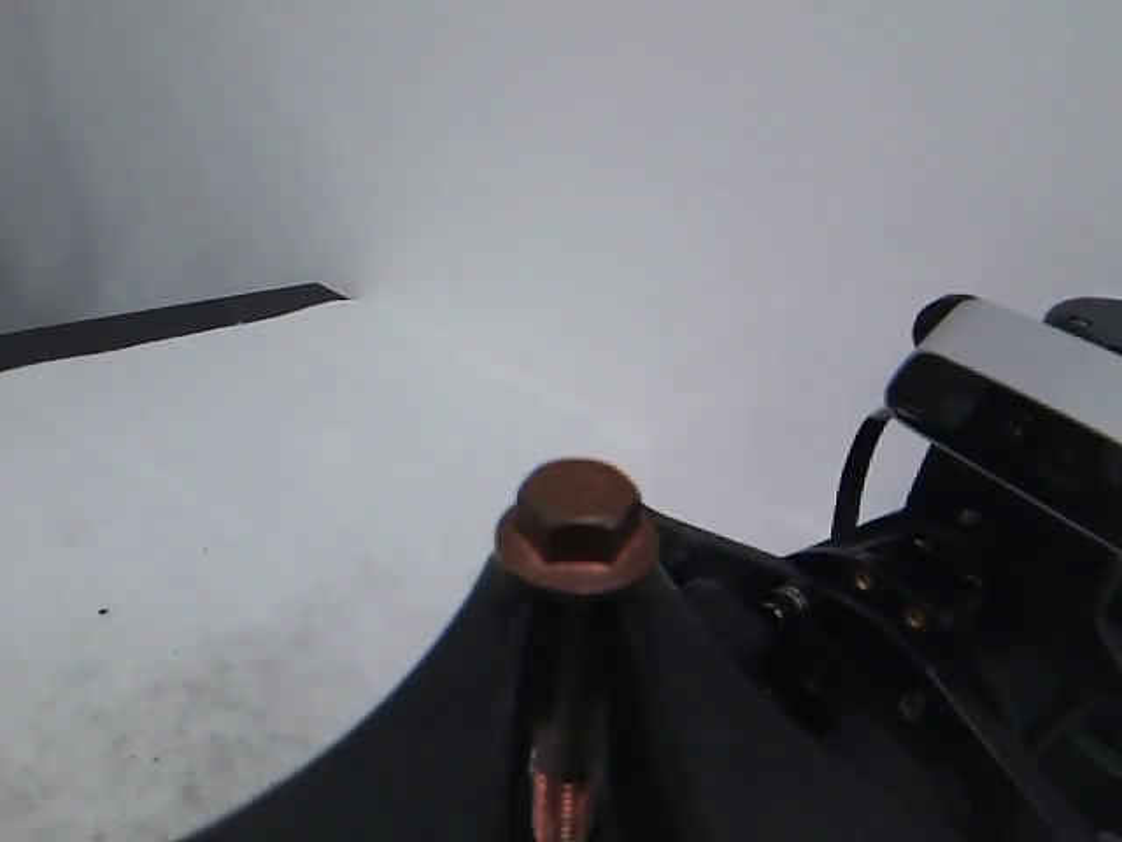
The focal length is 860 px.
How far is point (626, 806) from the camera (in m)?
0.095
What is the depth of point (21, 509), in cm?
46.4
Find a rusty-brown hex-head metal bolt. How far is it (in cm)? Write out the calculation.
Pixel: (579, 535)
Opposite edges: (498, 527), (653, 527)
Apparent size = 653 - 498 = 155 px
Real size ≈ 1.9 cm
Distance from the camera = focal length * real size / apparent size = 860 * 1.9 / 155 = 10.5 cm
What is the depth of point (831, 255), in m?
0.677
